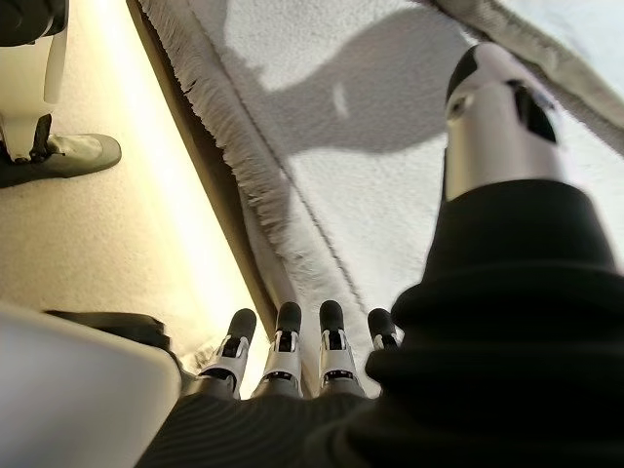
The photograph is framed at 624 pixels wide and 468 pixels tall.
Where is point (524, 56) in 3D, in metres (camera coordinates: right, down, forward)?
(0.210, -0.176, 0.292)

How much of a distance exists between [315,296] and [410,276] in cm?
9.0

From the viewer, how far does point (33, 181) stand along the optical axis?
1.351ft

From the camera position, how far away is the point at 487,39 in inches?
11.47

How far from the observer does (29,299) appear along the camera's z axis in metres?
0.365

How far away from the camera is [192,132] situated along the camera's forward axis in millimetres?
369

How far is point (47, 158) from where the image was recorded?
0.422 metres

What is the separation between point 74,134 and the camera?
18.00 inches

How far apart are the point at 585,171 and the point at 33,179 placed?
0.652m

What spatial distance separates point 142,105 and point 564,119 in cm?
57.9

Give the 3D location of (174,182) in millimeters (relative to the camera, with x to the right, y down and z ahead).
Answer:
(-220, -91, 497)

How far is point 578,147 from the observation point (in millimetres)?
288

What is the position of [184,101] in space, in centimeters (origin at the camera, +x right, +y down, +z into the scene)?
(-15.1, -16.8, 37.2)

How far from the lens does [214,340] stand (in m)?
0.437

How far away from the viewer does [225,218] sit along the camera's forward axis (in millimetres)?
354

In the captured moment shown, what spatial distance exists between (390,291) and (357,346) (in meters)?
0.059
